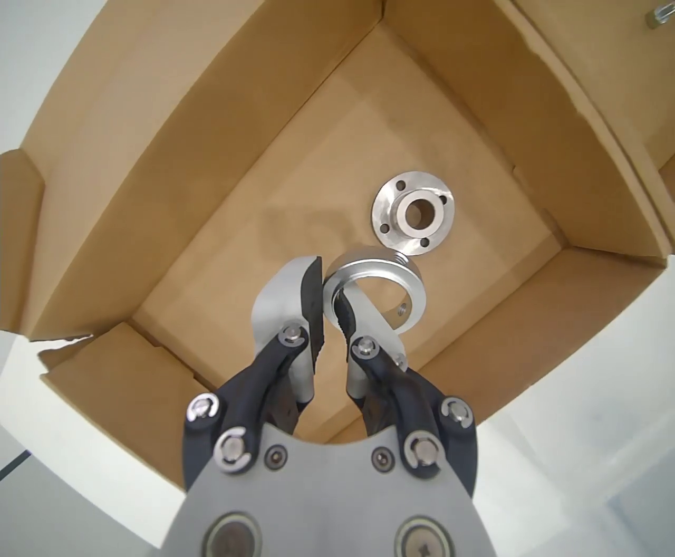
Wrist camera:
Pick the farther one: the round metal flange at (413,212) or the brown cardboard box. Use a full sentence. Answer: In terms of distance to the camera, between the round metal flange at (413,212) and the brown cardboard box the larger belongs to the round metal flange.
